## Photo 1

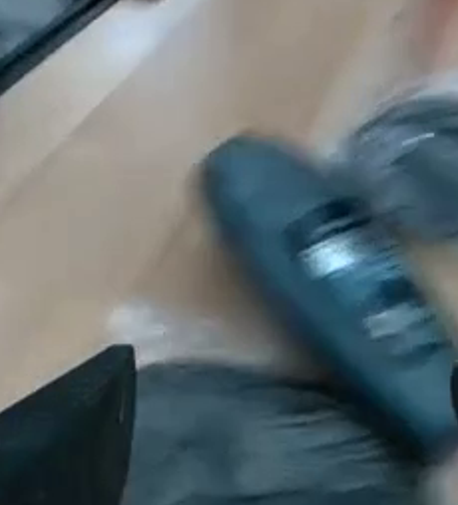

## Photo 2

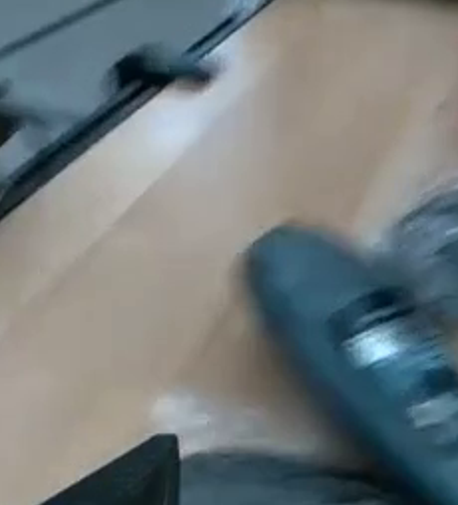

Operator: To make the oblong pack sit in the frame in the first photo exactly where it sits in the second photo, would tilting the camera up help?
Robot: Yes.
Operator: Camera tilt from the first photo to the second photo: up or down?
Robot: Up.
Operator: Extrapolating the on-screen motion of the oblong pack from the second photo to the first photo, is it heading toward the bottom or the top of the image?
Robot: The top.
